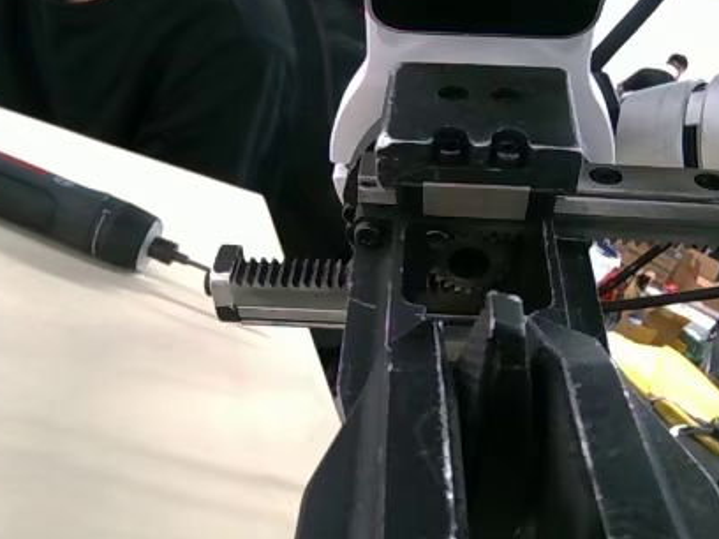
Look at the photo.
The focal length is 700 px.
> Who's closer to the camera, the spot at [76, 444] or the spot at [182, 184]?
spot at [76, 444]
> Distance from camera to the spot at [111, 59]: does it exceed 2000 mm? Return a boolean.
False
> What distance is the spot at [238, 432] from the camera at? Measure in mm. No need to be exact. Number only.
357
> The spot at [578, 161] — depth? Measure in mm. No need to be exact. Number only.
114
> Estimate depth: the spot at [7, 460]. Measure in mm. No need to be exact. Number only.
284
